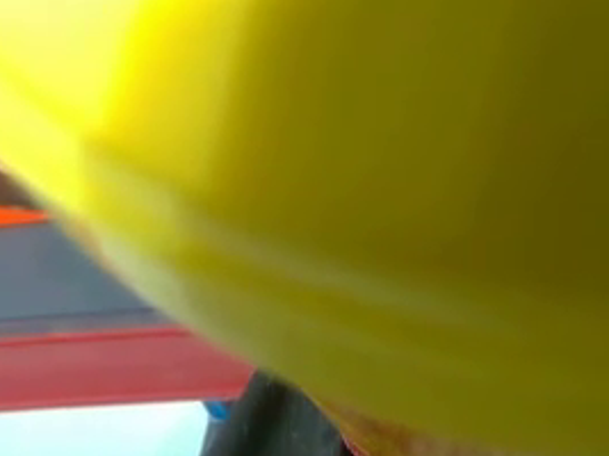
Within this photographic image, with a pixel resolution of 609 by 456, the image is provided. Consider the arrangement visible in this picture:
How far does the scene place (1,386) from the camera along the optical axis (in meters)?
0.39

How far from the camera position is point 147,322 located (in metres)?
0.35

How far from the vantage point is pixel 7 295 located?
0.39 m

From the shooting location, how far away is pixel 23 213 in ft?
1.38

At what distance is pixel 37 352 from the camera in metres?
0.37

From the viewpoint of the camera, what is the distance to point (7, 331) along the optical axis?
37.8cm

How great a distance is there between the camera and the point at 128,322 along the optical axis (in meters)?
0.36

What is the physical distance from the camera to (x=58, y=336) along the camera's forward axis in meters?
0.37
